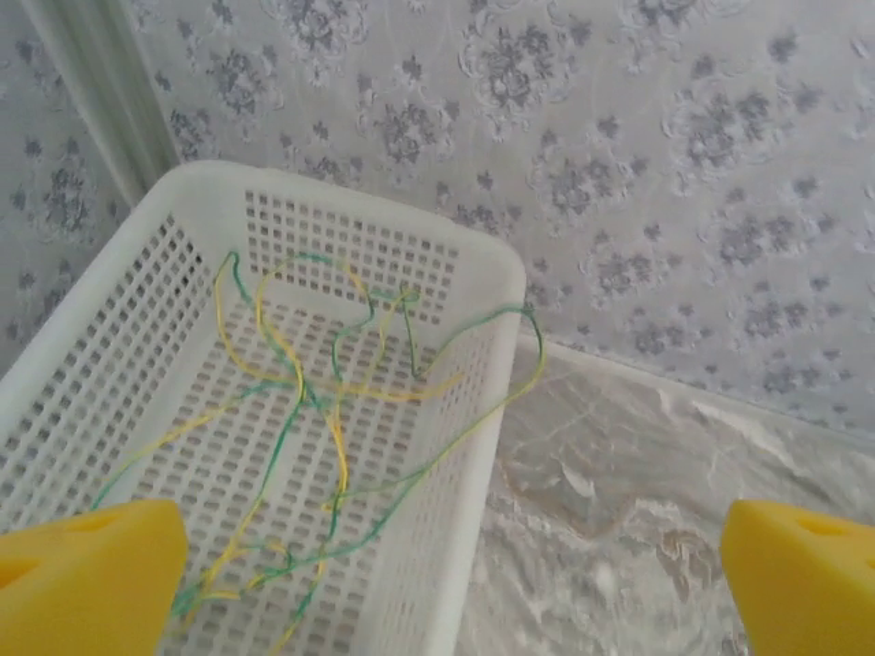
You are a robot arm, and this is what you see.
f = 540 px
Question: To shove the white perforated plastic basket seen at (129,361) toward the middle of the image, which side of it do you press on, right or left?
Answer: left

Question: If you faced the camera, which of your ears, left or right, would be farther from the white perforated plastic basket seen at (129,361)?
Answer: left

